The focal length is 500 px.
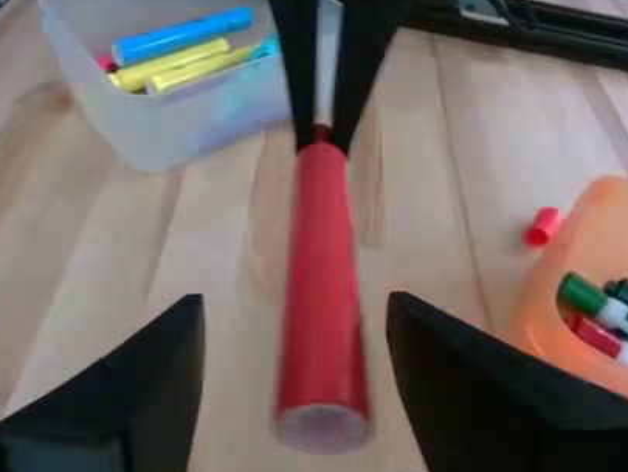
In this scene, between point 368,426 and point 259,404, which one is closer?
point 368,426

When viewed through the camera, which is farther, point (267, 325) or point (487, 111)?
point (487, 111)

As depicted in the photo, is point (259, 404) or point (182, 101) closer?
point (259, 404)

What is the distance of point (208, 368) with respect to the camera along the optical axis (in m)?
0.240

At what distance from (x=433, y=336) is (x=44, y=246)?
0.239 metres

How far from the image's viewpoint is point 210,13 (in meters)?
0.387

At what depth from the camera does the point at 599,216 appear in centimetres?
29.9

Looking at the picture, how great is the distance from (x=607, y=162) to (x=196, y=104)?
1.080ft

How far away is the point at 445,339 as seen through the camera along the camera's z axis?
0.282 feet

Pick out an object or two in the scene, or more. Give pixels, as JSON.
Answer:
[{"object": "small red cap", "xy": [543, 225]}]

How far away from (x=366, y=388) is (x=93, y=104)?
272 millimetres

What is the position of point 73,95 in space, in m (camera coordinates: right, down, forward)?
(-0.169, -0.099, 0.338)

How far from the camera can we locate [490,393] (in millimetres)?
73

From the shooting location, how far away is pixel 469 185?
0.370 metres

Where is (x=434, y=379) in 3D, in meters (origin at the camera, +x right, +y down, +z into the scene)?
(0.020, 0.024, 0.088)

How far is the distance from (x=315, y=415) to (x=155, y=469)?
0.103 ft

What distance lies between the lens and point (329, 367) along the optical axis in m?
0.095

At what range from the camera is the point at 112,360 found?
0.071 m
